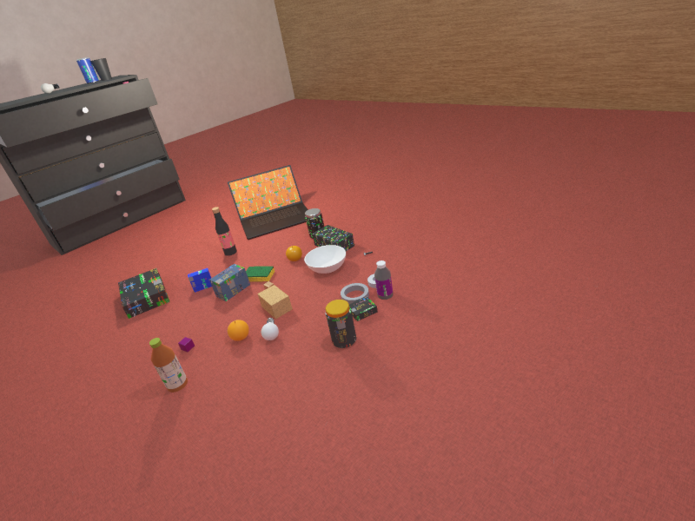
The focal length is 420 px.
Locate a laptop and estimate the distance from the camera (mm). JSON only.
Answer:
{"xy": [268, 201], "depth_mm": 2305}

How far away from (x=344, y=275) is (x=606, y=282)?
916mm

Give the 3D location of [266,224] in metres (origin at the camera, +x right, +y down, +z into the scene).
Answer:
(-0.418, -0.186, 2.179)

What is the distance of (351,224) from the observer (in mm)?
2054

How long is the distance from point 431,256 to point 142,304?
1.165 meters

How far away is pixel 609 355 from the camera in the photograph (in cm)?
115.0

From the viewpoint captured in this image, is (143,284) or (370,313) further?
(143,284)

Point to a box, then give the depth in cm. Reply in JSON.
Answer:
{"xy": [274, 301], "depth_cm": 150.1}

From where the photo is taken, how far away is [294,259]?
181.0 cm

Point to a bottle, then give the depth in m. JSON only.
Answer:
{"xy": [383, 281], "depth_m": 1.472}

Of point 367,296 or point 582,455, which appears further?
point 367,296

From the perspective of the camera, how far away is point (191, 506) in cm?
97.5

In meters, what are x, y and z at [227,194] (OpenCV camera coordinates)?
(-0.763, -0.421, 2.684)

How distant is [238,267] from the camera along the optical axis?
1705mm

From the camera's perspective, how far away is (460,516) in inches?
34.14

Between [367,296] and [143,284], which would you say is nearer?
[367,296]

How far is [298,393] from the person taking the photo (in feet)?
3.967

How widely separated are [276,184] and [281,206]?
0.399ft

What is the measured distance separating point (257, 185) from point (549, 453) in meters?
1.844

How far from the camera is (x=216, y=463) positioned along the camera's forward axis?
3.481ft
